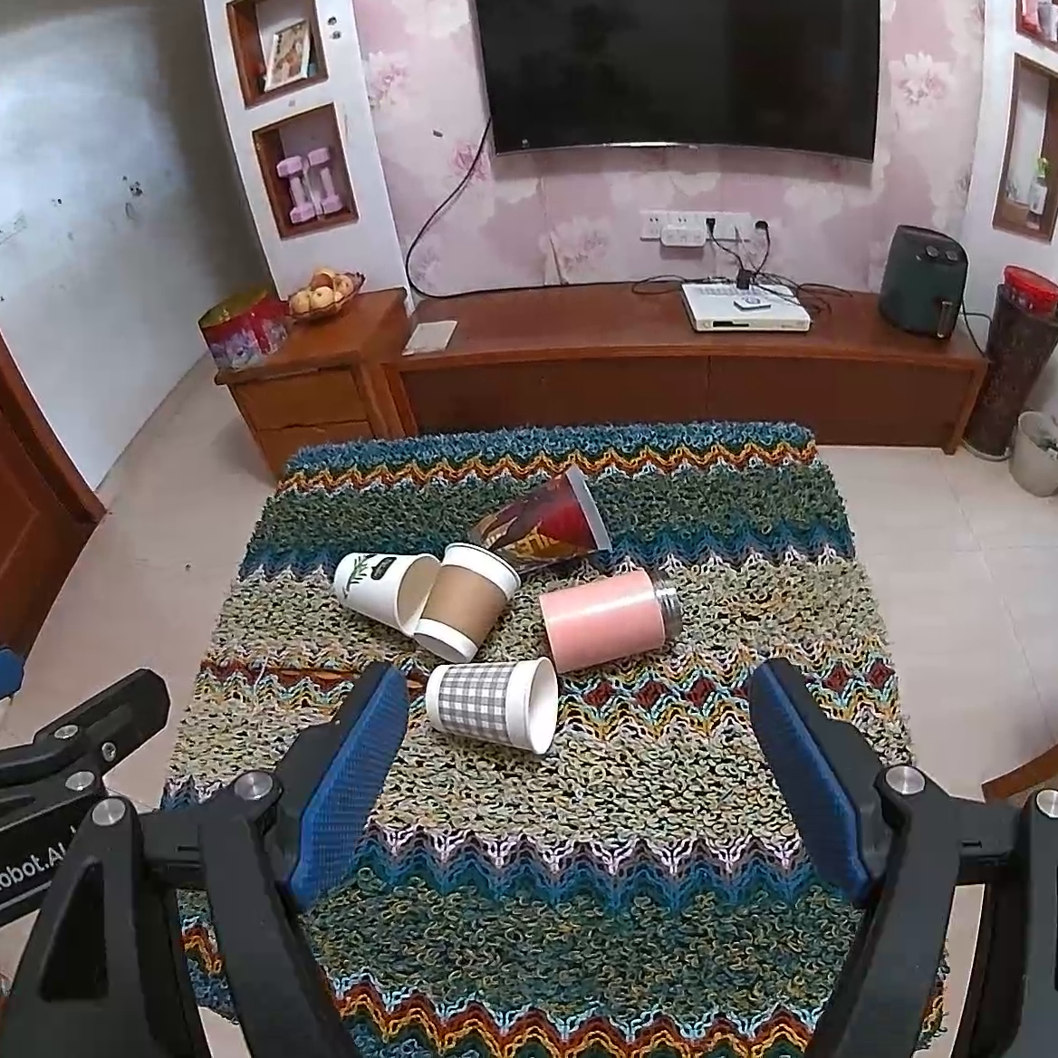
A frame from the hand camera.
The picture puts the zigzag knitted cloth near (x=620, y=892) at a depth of 12.9 inches.
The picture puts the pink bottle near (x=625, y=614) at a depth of 16.7 inches.
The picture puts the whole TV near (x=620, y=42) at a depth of 41.4 inches.
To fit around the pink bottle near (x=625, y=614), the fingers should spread 2.5 inches.
